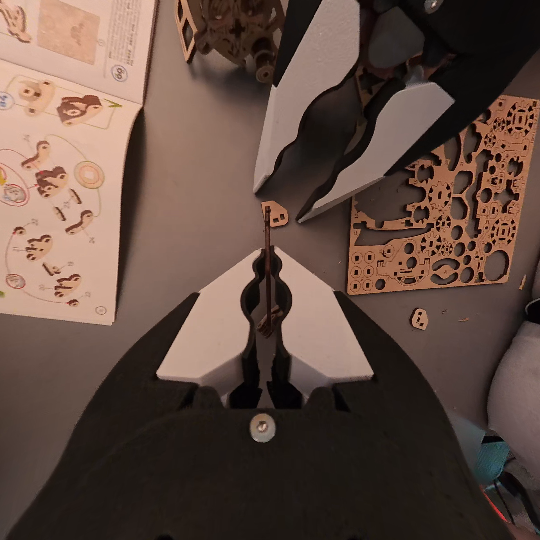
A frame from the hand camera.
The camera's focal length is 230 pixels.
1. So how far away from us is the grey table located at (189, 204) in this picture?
Roughly 16.1 centimetres from the viewpoint.
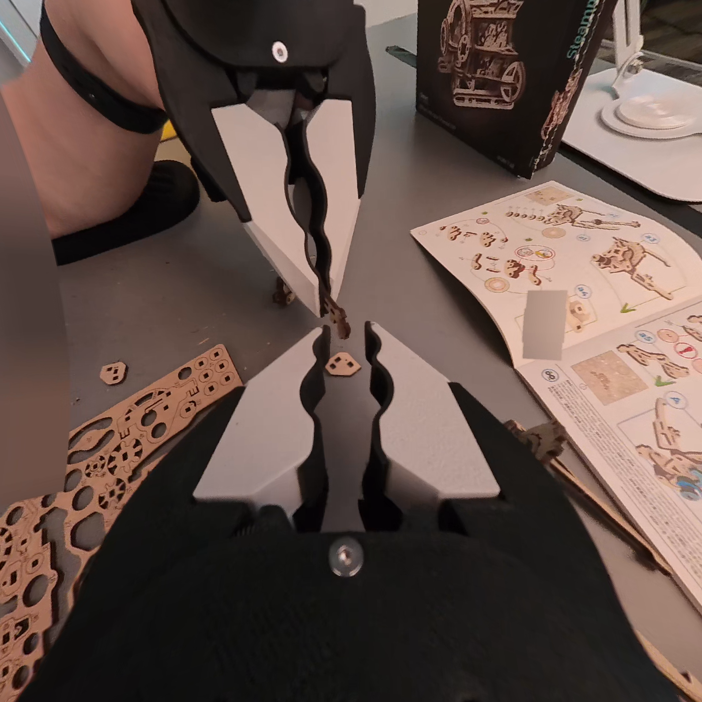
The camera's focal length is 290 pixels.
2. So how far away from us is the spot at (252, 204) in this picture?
Roughly 13.0 centimetres from the viewpoint.
